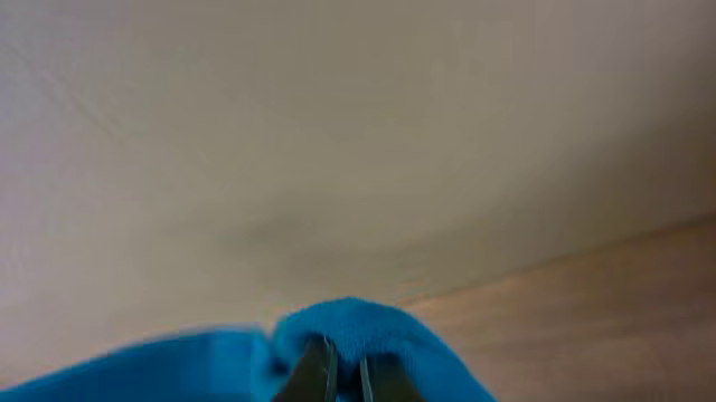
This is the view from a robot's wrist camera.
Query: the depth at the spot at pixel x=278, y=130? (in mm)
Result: It's roughly 355 mm from the lens.
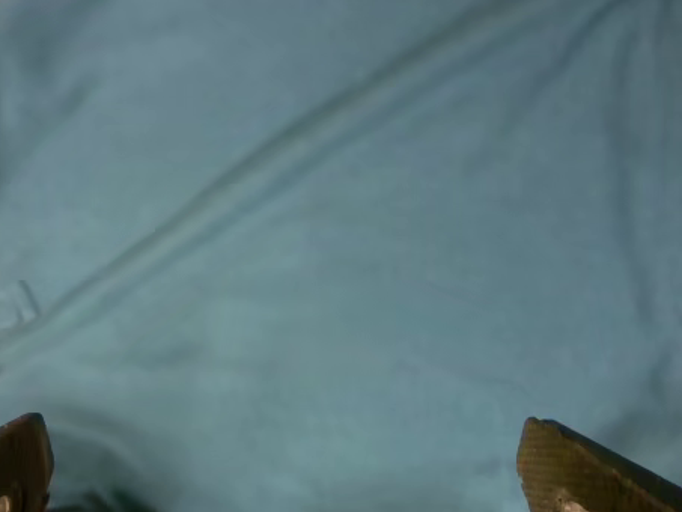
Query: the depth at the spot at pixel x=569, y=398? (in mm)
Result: It's roughly 296 mm from the lens.
